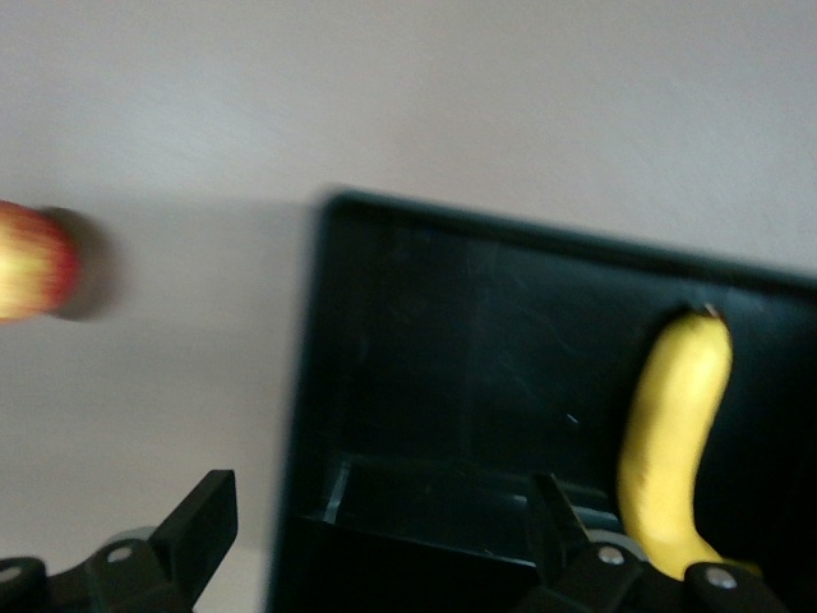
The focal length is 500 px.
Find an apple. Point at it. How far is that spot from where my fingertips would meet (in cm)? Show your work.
Where the fingertips would meet: at (381, 499), depth ≈ 16.4 cm
Apple: at (38, 254), depth ≈ 27.8 cm
Forward = object depth - fingertip depth = 27.8 - 16.4 = 11.4 cm
Right of the fingertips ≈ -20.2 cm
Down from the fingertips ≈ -9.5 cm
Distance = √(forward² + right² + down²) = √(11.4² + (-20.2)² + (-9.5)²) = 25.1 cm
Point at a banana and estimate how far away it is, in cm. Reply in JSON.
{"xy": [684, 376], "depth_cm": 27.3}
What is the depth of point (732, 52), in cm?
26.9
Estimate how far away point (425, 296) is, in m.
0.311
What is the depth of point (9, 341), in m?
0.341
